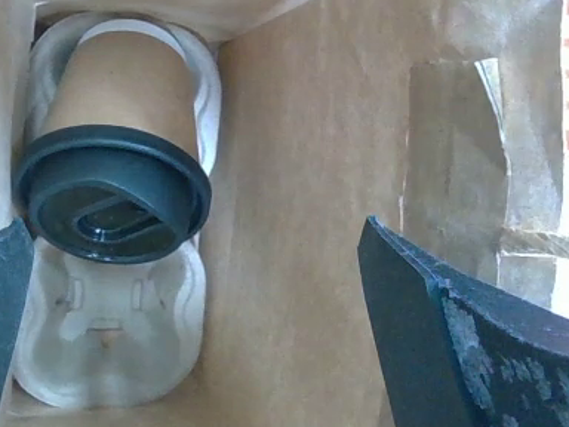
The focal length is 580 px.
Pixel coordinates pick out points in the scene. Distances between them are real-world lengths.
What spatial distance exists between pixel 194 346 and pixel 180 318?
19 millimetres

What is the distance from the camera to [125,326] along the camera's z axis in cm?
35.5

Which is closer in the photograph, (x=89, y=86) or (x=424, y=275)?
(x=424, y=275)

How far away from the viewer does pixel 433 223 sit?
0.157 metres

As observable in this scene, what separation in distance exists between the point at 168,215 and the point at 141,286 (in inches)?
4.89

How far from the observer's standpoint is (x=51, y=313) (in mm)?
332

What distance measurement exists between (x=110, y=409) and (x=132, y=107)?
174 millimetres

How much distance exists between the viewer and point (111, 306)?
13.96 inches

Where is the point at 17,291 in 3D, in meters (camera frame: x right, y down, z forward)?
(-0.064, 0.019, 0.134)

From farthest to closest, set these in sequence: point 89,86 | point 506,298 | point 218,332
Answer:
point 218,332
point 89,86
point 506,298

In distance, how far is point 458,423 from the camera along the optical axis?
0.097 m

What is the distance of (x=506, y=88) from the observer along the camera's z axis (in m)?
0.138

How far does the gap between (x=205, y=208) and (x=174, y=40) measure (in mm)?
96

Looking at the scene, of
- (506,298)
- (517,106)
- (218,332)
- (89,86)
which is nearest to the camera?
(506,298)

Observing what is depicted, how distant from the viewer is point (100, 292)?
1.153 ft

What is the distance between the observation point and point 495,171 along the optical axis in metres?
0.140

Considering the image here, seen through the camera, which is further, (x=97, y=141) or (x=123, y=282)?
(x=123, y=282)

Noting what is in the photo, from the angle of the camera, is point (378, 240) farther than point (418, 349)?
Yes

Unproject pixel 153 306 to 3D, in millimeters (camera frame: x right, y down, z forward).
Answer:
(-81, 57, 356)

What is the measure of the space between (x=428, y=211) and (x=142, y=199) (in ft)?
0.404

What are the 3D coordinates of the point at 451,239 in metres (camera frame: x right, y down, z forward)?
(0.041, 0.006, 0.152)

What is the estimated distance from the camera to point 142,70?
26.7 cm

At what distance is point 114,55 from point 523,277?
208mm
